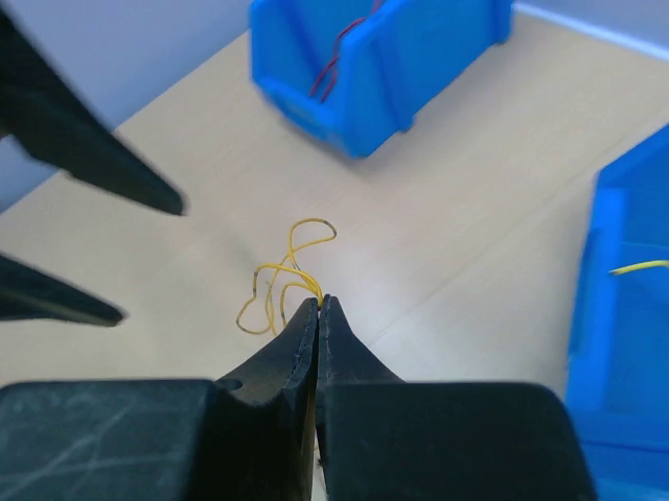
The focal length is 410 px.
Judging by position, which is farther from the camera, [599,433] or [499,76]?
[499,76]

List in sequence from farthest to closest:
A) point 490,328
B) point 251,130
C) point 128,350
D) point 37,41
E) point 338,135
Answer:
point 37,41 → point 251,130 → point 128,350 → point 338,135 → point 490,328

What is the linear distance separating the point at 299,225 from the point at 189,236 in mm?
123

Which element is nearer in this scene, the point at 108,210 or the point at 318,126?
the point at 318,126

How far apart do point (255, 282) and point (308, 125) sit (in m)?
0.15

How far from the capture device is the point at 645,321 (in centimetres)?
23.5

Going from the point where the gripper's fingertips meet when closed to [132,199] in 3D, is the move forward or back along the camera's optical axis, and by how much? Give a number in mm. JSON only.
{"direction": "forward", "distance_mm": 23}

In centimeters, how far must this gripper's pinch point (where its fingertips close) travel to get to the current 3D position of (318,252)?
20.1

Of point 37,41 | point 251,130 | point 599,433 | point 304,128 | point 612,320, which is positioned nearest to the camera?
point 599,433

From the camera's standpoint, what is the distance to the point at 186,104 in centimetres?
55.6

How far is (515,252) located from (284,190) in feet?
0.71

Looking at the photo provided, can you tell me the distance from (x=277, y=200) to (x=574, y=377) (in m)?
0.29

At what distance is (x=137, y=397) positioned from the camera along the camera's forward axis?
0.110ft

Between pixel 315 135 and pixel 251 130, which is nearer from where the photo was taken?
pixel 315 135

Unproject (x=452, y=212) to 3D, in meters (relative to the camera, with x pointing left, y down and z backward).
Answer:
(-0.090, -0.032, -0.322)

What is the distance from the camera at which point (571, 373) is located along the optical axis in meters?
0.19

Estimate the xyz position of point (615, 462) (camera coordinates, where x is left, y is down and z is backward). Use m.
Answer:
(-0.100, 0.075, -0.146)

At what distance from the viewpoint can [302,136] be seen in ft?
1.42

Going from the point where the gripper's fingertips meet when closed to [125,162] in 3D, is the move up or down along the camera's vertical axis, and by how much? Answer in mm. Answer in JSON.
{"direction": "up", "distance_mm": 54}

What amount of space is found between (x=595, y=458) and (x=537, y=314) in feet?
0.38

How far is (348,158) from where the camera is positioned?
39.3 centimetres

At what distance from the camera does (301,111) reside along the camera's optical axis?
373 millimetres

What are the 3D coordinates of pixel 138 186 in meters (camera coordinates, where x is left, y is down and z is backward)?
(0.078, -0.026, -0.161)

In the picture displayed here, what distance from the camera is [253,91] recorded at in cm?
51.3

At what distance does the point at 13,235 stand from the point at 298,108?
442mm

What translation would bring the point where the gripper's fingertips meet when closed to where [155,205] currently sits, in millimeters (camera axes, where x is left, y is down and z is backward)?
(70, -39, -22)

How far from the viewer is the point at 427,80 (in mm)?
370
